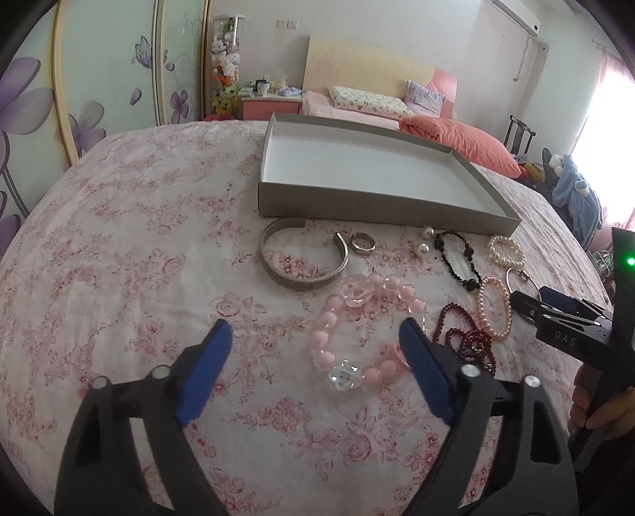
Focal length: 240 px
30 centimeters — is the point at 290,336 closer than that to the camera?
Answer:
Yep
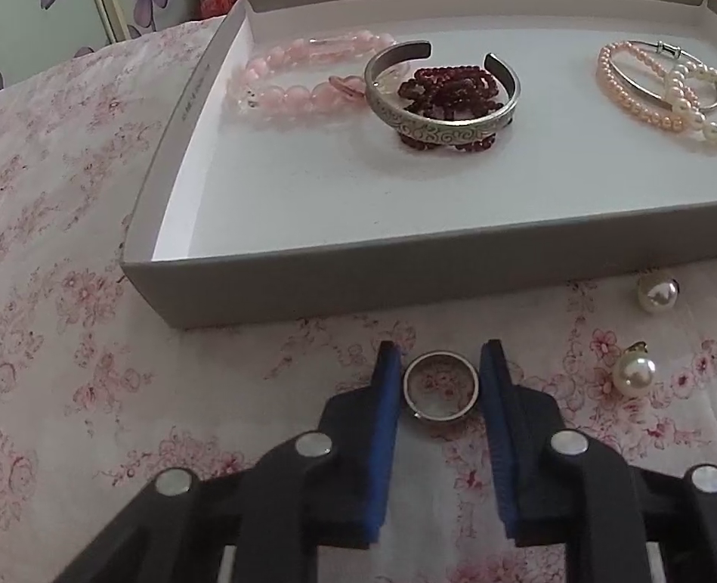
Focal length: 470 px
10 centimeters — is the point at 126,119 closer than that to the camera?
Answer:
Nope
